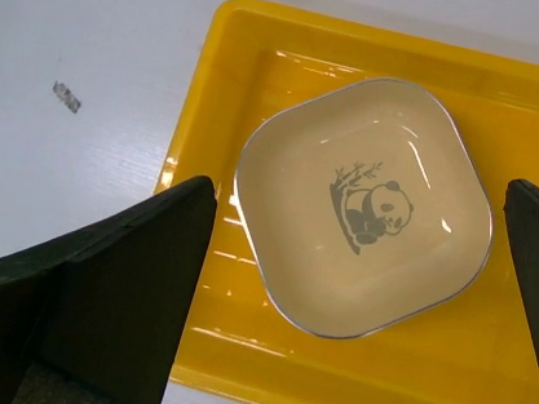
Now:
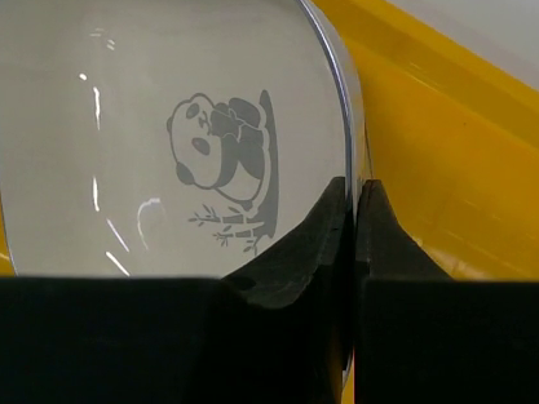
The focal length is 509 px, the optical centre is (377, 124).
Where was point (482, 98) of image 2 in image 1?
out of view
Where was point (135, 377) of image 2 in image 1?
on the gripper
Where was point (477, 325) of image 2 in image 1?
on the gripper
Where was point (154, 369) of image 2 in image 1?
on the gripper
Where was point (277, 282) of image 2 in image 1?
on the gripper
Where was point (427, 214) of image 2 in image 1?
out of view
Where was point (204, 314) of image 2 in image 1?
on the gripper
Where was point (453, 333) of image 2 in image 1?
on the gripper
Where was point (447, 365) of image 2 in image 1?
on the gripper
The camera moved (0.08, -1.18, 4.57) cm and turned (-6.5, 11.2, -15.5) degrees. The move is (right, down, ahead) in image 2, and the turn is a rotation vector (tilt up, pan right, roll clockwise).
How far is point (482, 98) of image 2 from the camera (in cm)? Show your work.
Match in image 1: out of view, so can't triangulate
Depth by eye ≈ 32.0 cm
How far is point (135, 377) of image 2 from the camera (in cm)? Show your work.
Match in image 1: it moves with the camera, so can't triangulate
Depth by eye ≈ 3.0 cm
